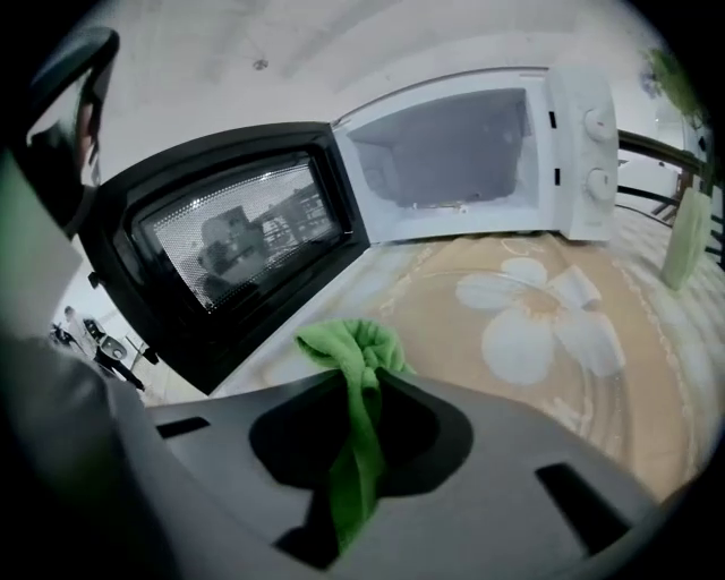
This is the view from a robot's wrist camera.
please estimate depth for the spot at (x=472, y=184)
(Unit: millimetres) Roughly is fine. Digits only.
328

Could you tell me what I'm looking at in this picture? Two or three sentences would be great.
This is a wide-angle view from a gripper holding a piece of cloth in front of a microwave. The microwave sits on a table with a flower-patterned covering, and its empty interior can be seen. A person is visible in the background at the far left.

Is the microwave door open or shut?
Wide open

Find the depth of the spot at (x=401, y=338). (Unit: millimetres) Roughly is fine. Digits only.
147

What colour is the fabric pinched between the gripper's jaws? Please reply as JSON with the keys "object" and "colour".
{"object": "fabric", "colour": "green"}

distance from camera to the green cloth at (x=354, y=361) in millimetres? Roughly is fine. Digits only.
101

